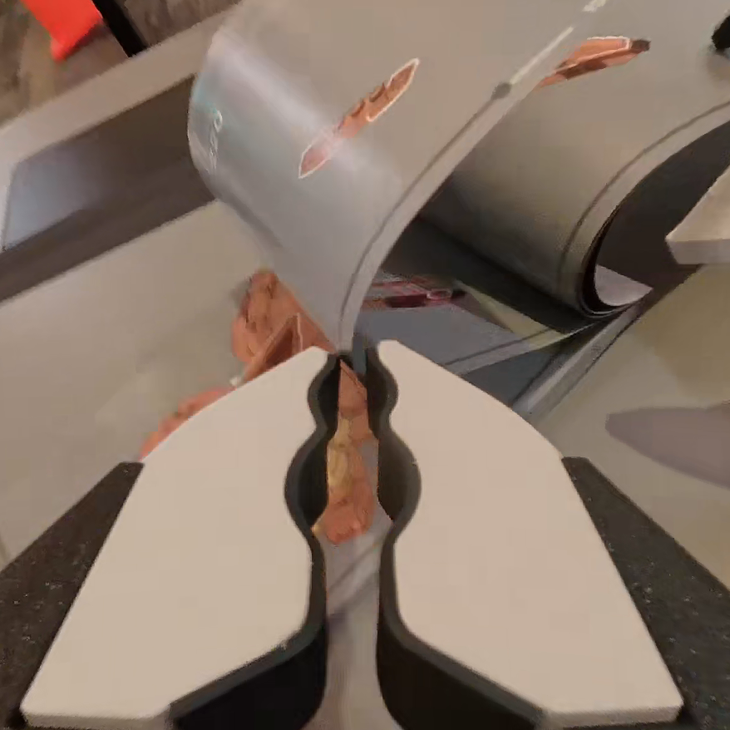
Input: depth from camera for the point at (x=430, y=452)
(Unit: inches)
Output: 3.8in
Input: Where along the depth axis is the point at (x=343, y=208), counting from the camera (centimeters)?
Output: 12.7cm
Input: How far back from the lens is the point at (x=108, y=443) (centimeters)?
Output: 23.8cm
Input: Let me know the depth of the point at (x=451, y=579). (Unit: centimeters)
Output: 7.6cm
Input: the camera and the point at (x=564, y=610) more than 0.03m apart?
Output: yes
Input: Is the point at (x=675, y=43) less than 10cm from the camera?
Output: no
